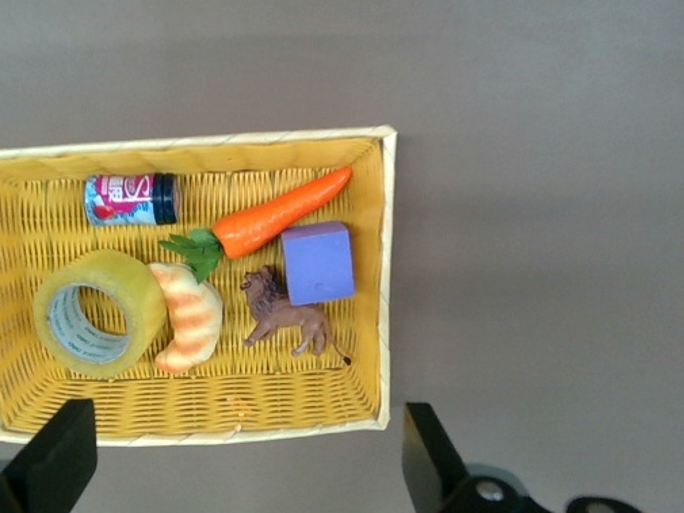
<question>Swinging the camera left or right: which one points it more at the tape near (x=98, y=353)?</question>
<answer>left</answer>
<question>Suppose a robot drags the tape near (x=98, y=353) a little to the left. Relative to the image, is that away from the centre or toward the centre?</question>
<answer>away from the centre</answer>
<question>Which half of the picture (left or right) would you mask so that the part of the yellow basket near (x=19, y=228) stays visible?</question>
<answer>right</answer>
